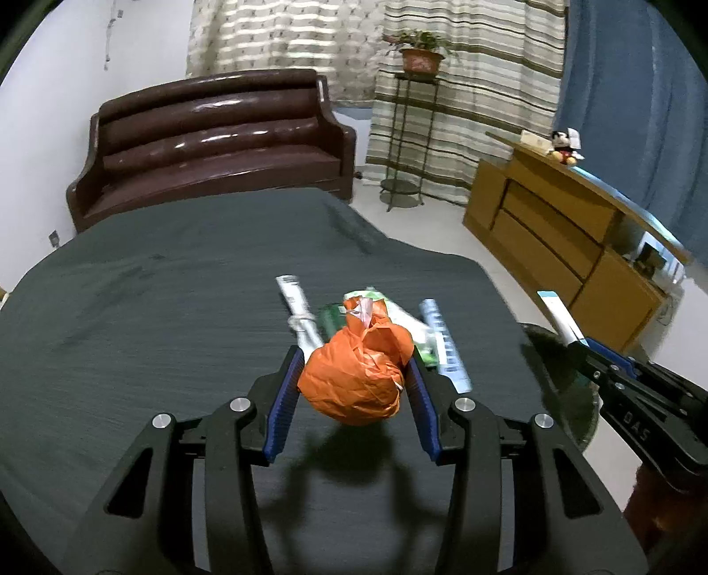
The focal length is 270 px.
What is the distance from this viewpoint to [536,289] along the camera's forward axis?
1.132 m

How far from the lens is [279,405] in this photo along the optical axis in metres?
0.079

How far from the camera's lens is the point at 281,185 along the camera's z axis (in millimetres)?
1495

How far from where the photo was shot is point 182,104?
1.283m

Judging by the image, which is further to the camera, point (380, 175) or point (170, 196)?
point (380, 175)

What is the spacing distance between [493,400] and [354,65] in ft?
7.461

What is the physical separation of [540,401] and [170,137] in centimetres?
216.2

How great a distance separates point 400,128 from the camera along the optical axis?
5.597 feet

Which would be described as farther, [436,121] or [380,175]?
[380,175]

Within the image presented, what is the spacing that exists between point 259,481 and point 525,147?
1.459m

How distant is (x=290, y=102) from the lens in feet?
5.304

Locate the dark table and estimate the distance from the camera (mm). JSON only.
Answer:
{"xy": [155, 310], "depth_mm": 212}

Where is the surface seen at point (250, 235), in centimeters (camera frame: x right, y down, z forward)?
(-14.6, -7.2, 35.6)

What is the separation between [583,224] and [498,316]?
0.967m

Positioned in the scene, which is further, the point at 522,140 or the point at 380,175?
the point at 380,175

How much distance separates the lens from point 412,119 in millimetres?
1654

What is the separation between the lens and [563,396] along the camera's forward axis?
1.035 ft

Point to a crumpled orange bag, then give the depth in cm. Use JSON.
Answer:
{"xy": [356, 381], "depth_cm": 9.3}

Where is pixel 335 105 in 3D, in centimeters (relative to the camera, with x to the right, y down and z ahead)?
(-15.9, -143.2, 181.6)
